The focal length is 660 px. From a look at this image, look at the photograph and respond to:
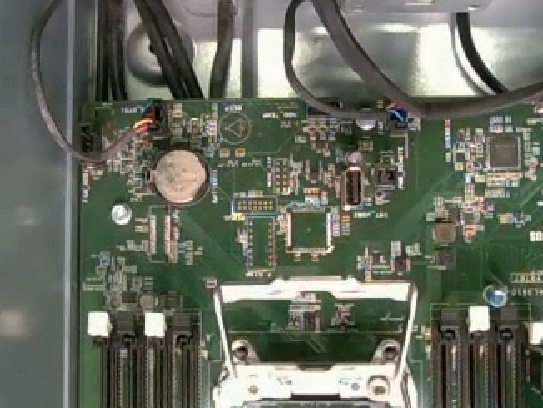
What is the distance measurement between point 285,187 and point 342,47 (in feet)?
0.241

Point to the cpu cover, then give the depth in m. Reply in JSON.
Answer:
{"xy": [310, 288], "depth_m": 0.249}

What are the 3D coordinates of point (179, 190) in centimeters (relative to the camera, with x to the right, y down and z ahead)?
(-3.5, -0.5, 24.9)

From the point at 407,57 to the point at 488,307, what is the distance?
0.339 feet

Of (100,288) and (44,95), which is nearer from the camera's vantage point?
(44,95)

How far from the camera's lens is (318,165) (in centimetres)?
25.2

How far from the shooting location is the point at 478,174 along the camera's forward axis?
0.248m

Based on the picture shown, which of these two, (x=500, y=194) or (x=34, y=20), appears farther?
(x=500, y=194)

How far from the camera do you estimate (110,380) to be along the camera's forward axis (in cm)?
24.8

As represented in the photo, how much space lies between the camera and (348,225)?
0.821 ft

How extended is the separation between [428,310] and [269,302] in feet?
0.197

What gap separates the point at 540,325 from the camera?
0.735ft

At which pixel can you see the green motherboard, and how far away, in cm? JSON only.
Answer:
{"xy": [250, 205], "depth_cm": 25.3}

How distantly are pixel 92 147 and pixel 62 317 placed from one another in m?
0.065

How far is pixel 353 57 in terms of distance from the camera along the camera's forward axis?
0.195 meters

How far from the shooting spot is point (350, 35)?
18.9 cm

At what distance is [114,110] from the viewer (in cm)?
25.9

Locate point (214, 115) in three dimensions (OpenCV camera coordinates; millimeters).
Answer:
(-22, -34, 255)
